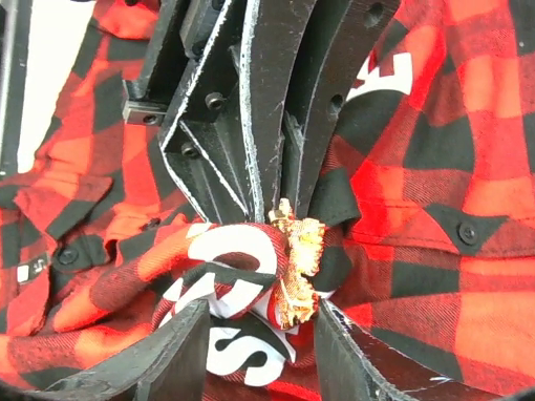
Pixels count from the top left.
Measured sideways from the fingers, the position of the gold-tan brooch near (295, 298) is 0.5 inches right.
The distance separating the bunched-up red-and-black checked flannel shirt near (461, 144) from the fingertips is 6.1 inches.
